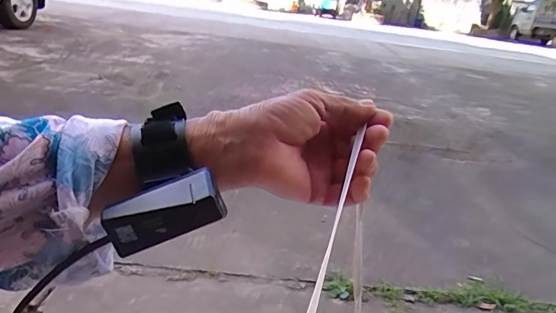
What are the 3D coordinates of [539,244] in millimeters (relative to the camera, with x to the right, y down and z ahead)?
(856, 288, 1413)

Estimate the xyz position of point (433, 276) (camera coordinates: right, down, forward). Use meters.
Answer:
(0.417, 0.322, 1.162)

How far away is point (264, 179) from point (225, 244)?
3.170ft

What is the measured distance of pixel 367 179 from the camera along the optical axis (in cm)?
31.2

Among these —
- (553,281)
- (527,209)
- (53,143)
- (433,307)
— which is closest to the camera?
(53,143)

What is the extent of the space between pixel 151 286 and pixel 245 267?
0.239 meters

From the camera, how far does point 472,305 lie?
42.74 inches

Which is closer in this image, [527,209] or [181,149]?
[181,149]

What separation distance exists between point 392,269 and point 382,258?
0.041 metres

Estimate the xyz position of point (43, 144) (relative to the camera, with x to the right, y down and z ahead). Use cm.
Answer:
(-14.2, -0.7, 26.2)

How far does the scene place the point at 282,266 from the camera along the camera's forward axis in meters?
1.146

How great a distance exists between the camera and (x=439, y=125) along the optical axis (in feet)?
9.026

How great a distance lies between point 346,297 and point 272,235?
0.308 meters

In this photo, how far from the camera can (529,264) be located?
1.284 meters

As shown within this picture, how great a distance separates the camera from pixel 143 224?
251 millimetres

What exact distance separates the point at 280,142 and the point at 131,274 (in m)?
0.891

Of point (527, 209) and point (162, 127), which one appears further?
point (527, 209)

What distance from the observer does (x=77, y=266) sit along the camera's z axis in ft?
0.898

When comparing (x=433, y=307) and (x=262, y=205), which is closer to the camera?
(x=433, y=307)

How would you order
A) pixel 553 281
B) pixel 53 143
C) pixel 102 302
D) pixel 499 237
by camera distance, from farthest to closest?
pixel 499 237 → pixel 553 281 → pixel 102 302 → pixel 53 143

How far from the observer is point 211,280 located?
105.0 cm

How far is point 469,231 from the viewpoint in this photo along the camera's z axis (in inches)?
56.81

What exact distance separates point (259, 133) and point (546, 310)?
3.715 feet
